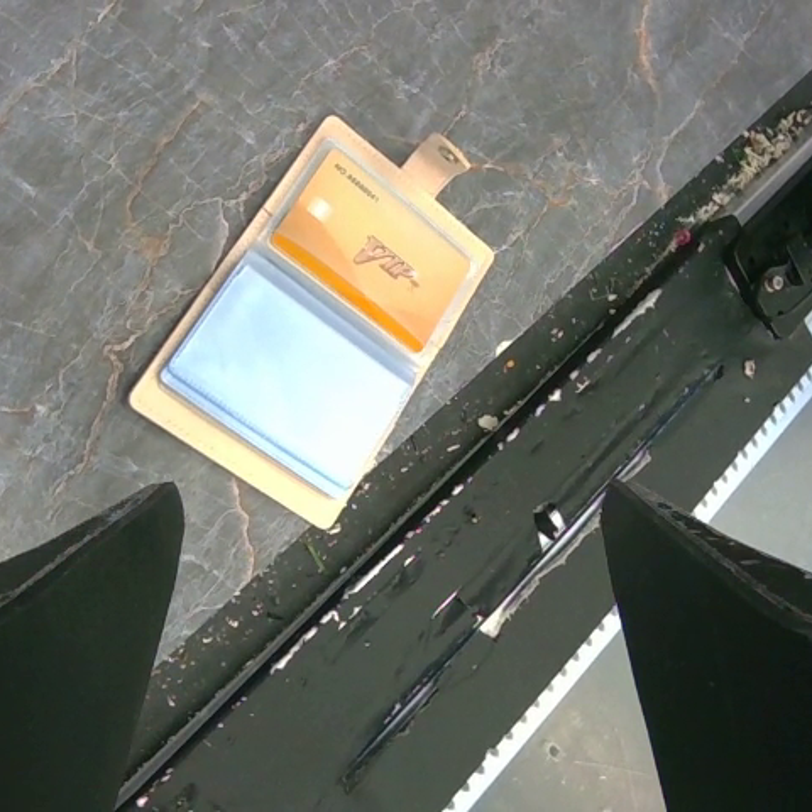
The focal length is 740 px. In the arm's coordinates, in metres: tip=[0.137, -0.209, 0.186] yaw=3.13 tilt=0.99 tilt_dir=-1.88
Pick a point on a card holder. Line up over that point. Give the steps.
Card holder: pixel (281, 364)
Going straight down, the gripper lands at: (228, 472)
Gap right in the picture: about 0.021 m
Gap up in the picture: about 0.045 m
Picture right, in the arm's axes = (cos(yaw), sin(yaw)) = (cos(3.13), sin(3.13)) = (-1.000, 0.012)
Picture up, in the arm's axes = (-sin(yaw), cos(yaw)) = (-0.012, -1.000)
Move = gap right * picture right + gap up * picture up = 0.021 * (-1.000, 0.012) + 0.045 * (-0.012, -1.000) = (-0.022, -0.045) m
Target = tip + move = (0.137, -0.209) + (-0.022, -0.045) = (0.115, -0.254) m
Distance to move = sqrt((-0.022)^2 + (-0.045)^2) = 0.050 m
Already lined up (within 0.02 m)? 0.050 >= 0.02, so no
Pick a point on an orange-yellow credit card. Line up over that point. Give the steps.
Orange-yellow credit card: pixel (351, 235)
Going straight down, the gripper lands at: (228, 472)
Gap right in the picture: about 0.052 m
Gap up in the picture: about 0.104 m
Picture right, in the arm's axes = (cos(yaw), sin(yaw)) = (cos(3.13), sin(3.13)) = (-1.000, 0.012)
Picture up, in the arm's axes = (-sin(yaw), cos(yaw)) = (-0.012, -1.000)
Move = gap right * picture right + gap up * picture up = 0.052 * (-1.000, 0.012) + 0.104 * (-0.012, -1.000) = (-0.053, -0.103) m
Target = tip + move = (0.137, -0.209) + (-0.053, -0.103) = (0.084, -0.312) m
Distance to move = sqrt((-0.053)^2 + (-0.103)^2) = 0.116 m
Already lined up (within 0.02 m)? 0.116 >= 0.02, so no
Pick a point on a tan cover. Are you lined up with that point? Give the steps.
Tan cover: pixel (435, 164)
Going straight down, the gripper lands at: (228, 472)
Gap right in the picture: about 0.093 m
Gap up in the picture: about 0.142 m
Picture right, in the arm's axes = (cos(yaw), sin(yaw)) = (cos(3.13), sin(3.13)) = (-1.000, 0.012)
Picture up, in the arm's axes = (-sin(yaw), cos(yaw)) = (-0.012, -1.000)
Move = gap right * picture right + gap up * picture up = 0.093 * (-1.000, 0.012) + 0.142 * (-0.012, -1.000) = (-0.095, -0.141) m
Target = tip + move = (0.137, -0.209) + (-0.095, -0.141) = (0.042, -0.350) m
Distance to move = sqrt((-0.095)^2 + (-0.141)^2) = 0.170 m
Lined up (within 0.02 m)? 0.170 >= 0.02, so no
